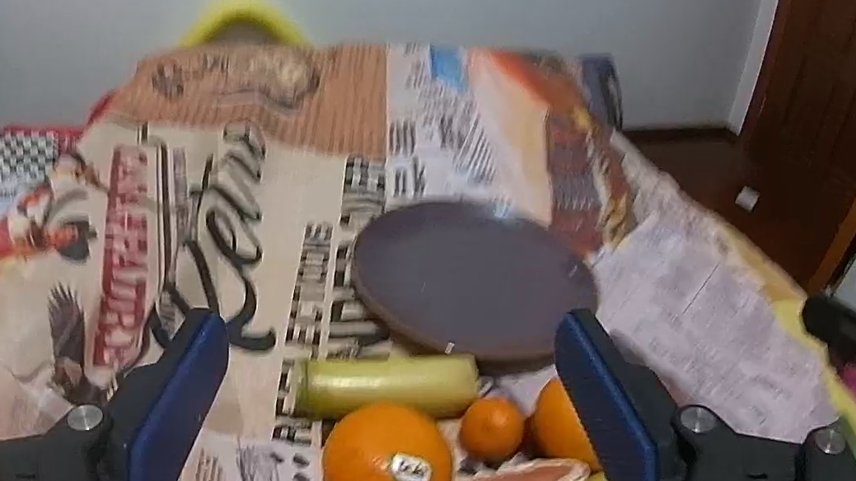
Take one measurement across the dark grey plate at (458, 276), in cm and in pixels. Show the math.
Physical size ~ 18.7 cm
Edge pixels: (354, 254), (592, 308)
Size in pixels = sqrt((592 - 354)**2 + (308 - 254)**2) = 244 px
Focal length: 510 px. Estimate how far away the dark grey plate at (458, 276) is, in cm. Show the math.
Distance = focal length * physical size / size in pixels = 510 * 18.7 / 244 = 39.1 cm
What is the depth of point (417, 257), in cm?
40.5
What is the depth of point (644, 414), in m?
0.07
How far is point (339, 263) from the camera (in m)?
0.40
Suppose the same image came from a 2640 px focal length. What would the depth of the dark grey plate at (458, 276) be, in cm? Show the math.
Distance = focal length * physical size / size in pixels = 2640 * 18.7 / 244 = 202.3 cm
